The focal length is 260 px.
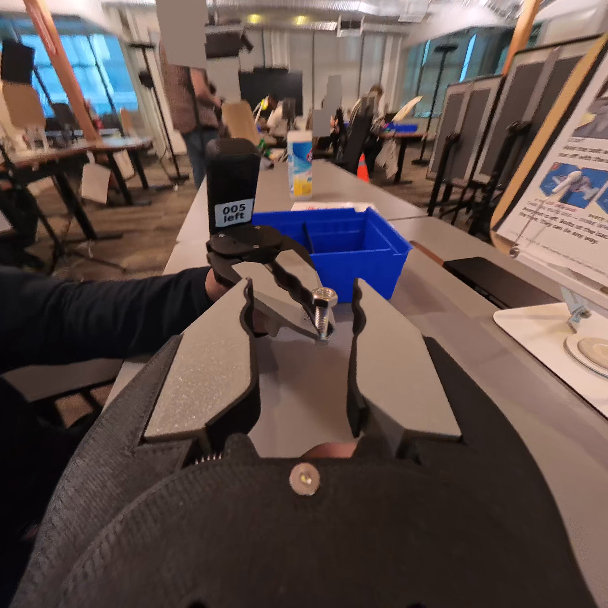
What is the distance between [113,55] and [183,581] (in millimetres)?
7314

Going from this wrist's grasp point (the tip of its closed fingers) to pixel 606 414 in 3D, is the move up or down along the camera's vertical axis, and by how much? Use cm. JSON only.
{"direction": "down", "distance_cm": 13.1}

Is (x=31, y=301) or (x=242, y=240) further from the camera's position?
(x=31, y=301)

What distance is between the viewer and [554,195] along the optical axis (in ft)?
0.95

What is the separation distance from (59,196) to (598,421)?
5.92 m

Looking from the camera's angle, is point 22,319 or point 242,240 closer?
point 242,240

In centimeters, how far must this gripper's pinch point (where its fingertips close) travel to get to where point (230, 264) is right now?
10.3

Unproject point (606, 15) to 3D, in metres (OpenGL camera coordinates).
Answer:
(4.526, 4.322, -3.816)

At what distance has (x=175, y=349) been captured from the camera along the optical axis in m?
0.09

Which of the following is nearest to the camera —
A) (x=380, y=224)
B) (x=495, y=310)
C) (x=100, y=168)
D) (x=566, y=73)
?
(x=495, y=310)

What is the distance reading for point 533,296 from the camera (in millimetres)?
446

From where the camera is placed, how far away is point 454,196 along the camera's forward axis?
355.5cm

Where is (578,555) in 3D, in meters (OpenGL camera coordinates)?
(0.202, -0.186, -0.188)

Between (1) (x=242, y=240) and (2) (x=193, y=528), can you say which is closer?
(2) (x=193, y=528)

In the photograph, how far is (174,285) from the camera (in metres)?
0.34

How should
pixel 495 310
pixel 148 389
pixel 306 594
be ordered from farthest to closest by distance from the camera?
pixel 495 310 → pixel 148 389 → pixel 306 594

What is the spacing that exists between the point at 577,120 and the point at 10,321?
68.5cm

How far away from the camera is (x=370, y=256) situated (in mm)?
380

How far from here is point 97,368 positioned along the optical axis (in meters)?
0.48

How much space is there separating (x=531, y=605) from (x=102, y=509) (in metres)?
0.07

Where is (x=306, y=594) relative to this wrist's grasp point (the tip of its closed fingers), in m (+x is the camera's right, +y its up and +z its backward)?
(0.001, -0.057, 0.115)

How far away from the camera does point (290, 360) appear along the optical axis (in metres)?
0.34

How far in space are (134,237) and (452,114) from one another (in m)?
2.92

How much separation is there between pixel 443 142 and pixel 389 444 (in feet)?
4.16

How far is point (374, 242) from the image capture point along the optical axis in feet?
1.69

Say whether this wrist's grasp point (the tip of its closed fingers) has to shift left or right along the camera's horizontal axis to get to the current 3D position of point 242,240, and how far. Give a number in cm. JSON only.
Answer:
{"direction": "left", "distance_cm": 6.1}

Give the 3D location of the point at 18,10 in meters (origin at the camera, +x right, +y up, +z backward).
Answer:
(-3.901, 4.014, -3.490)
